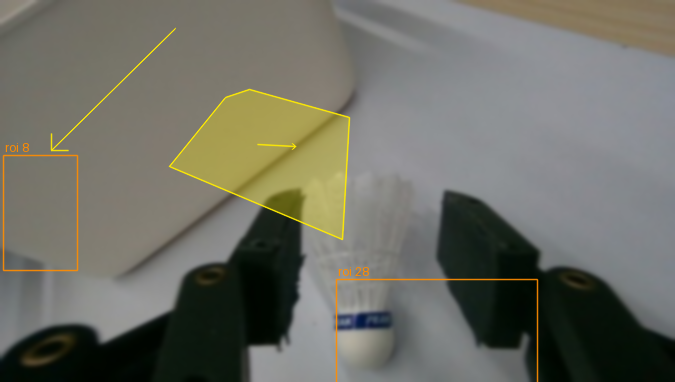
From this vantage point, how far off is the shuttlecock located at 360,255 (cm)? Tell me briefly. Around 15.0 cm.
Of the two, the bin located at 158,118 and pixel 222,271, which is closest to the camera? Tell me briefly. Going with pixel 222,271.
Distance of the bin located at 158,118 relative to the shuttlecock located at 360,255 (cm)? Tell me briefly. 12.8 cm
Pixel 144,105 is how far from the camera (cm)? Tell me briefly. 17.5 cm from the camera.
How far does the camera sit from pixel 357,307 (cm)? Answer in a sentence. It's roughly 14.9 cm from the lens.
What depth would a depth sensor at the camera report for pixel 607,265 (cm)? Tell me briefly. About 14.4 cm.
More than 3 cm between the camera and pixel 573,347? Yep.
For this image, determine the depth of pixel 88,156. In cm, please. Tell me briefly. 17.5 cm from the camera.
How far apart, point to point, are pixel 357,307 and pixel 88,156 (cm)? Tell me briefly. Approximately 15.4 cm.
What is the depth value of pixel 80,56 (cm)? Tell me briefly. Roughly 14.9 cm.
